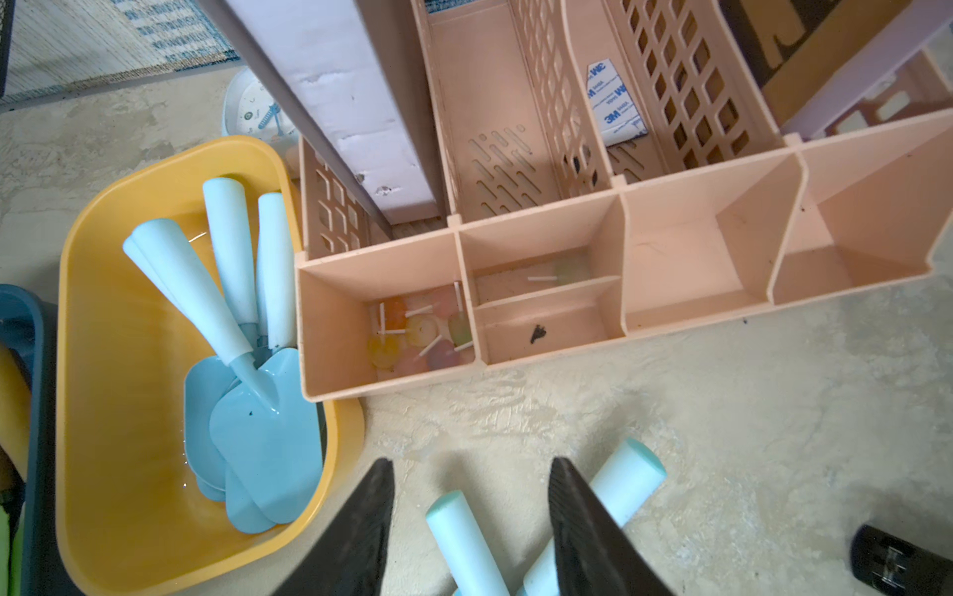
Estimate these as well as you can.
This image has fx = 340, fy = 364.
(1) how far ahead along the gripper direction is the pale blue plastic toy shovel seen at (266,435)
Solution: about 9.1 cm
(2) sideways + vertical offset from gripper axis to the yellow plastic box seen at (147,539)
Solution: left: 19.1 cm and down: 11.9 cm
(3) How far ahead of your fingertips is the yellow plastic box, counting only the way the gripper faces?
Solution: about 5.2 cm
(4) Which way should I jog the tool to line it up with the pale blue plastic toy shovel seen at (266,435), left or right?
Solution: left
